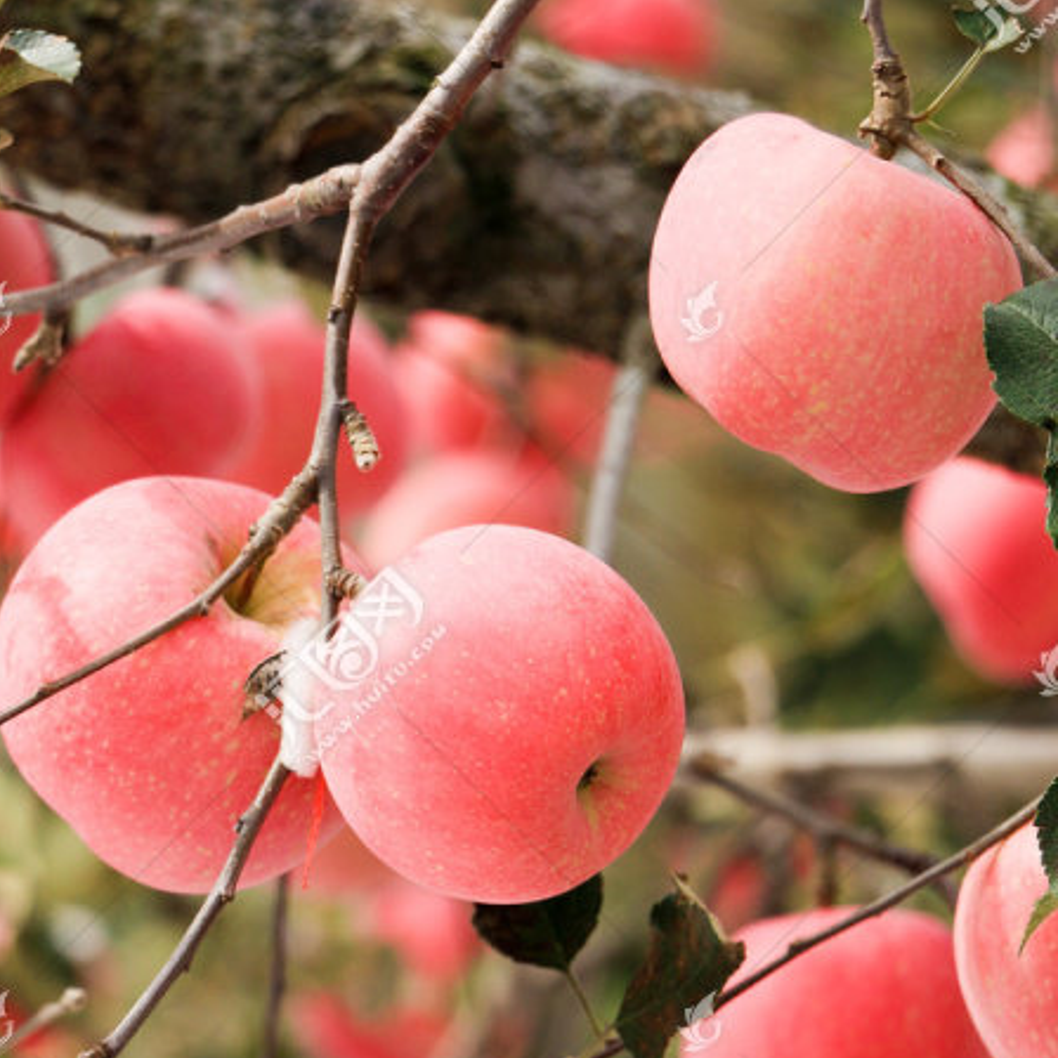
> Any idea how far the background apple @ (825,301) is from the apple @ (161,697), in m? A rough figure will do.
The distance is about 0.15 m.
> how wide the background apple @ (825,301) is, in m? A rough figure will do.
Looks like 0.07 m.
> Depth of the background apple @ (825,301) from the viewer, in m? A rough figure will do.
The depth is 0.45 m.
